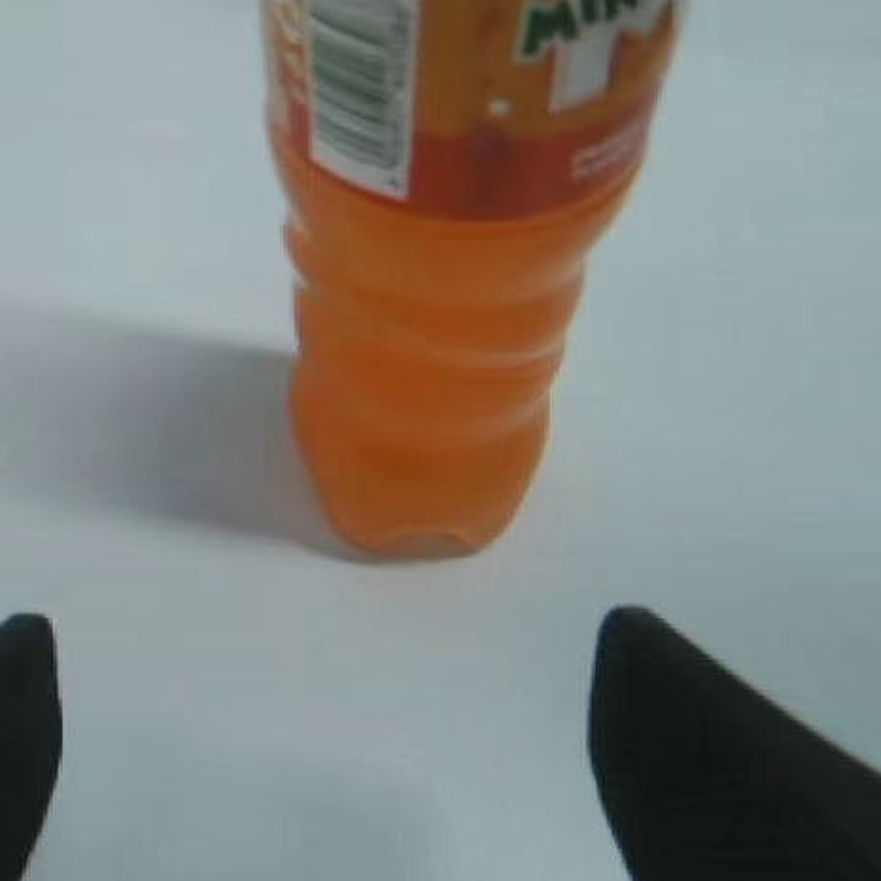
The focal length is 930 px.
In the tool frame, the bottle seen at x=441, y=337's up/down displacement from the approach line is 1.1 inches up.
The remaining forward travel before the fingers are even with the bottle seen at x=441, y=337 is 2.3 inches.
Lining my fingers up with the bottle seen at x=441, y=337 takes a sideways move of 0.8 inches right.
